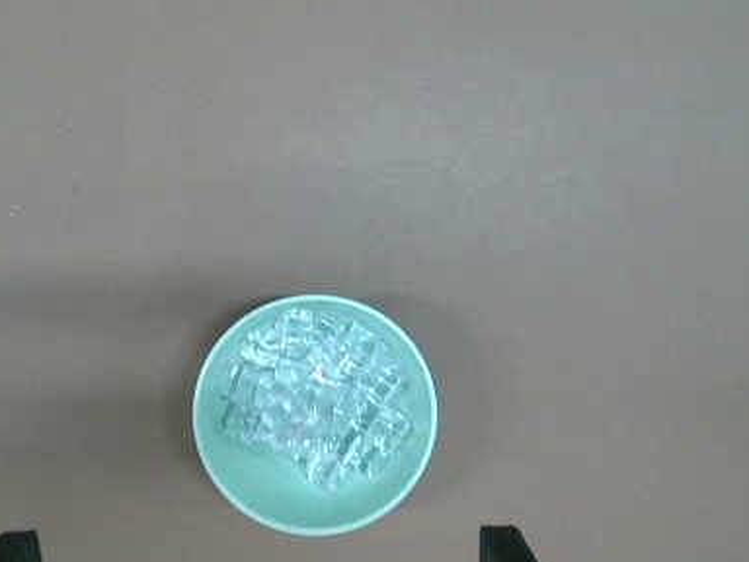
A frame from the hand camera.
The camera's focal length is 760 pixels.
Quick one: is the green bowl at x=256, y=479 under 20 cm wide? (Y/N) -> Y.
